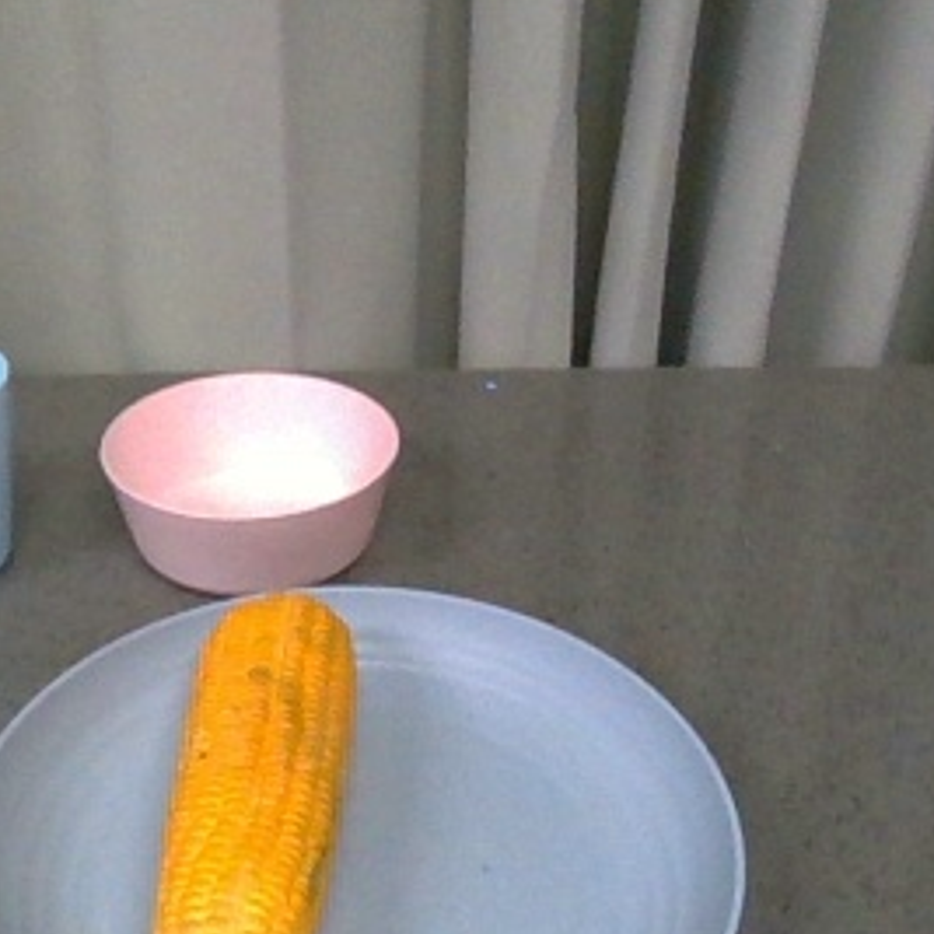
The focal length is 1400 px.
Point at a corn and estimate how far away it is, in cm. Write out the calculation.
Position in the image: (253, 809)
Endpoints: (173, 799), (338, 827)
Span in pixels = √((338 − 173)² + (827 − 799)²) = 167 px
True span ≈ 4.7 cm
Depth = focal length × true span ÷ span in pixels = 1400 × 4.7 ÷ 167 = 39.4 cm
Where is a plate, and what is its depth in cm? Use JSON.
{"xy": [543, 879], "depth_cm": 41.3}
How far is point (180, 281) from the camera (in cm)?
68.6
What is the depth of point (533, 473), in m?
0.627
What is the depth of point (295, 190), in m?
0.661
